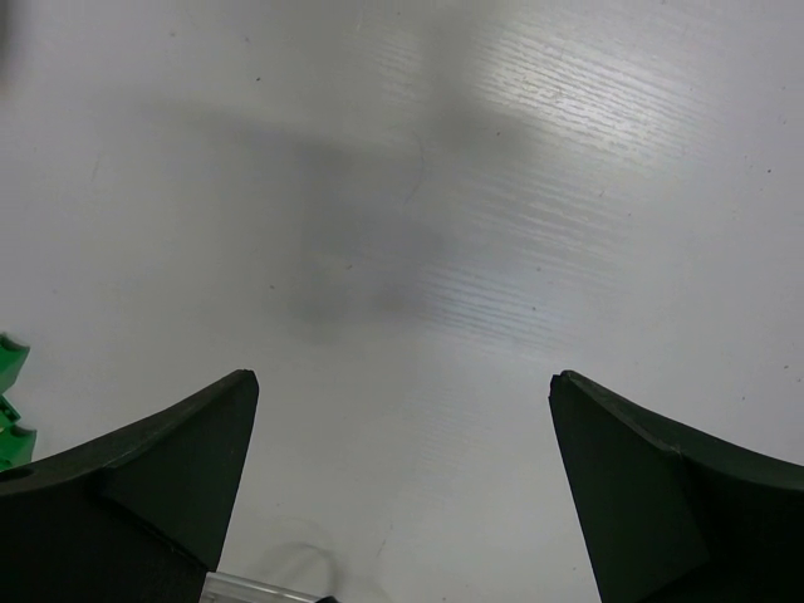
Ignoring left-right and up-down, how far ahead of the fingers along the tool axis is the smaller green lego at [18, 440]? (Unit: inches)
roughly 2.2 inches
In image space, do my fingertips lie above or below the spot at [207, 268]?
below
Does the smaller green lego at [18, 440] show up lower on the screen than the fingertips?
yes
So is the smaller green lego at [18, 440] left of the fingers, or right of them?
left
